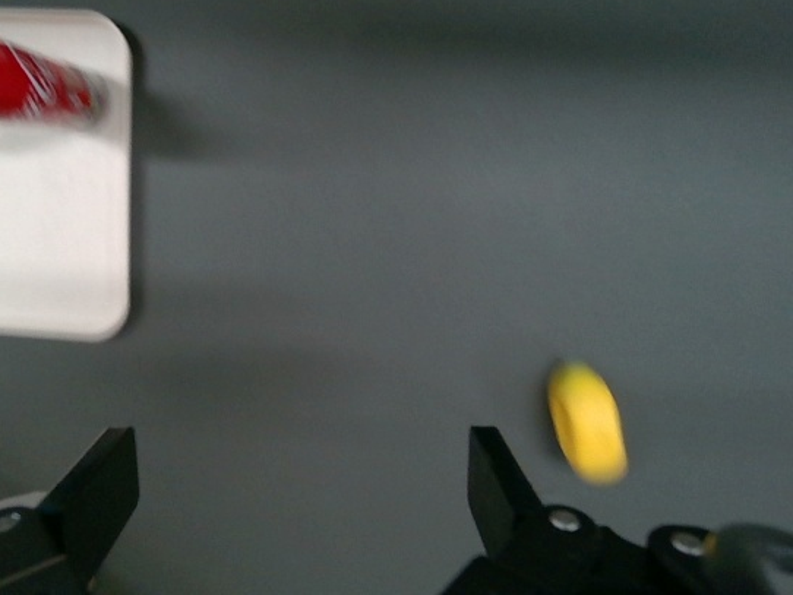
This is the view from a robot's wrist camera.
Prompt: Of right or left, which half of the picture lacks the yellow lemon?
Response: Left

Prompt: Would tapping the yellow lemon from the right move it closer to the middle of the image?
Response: Yes

